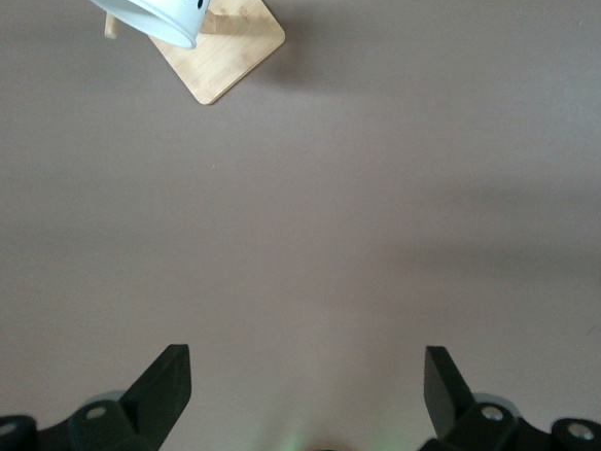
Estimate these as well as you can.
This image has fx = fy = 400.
Quick one: gripper-relative move to the cup, all three components? Roughly is fine.
12 cm to the left, 21 cm up and 15 cm forward.
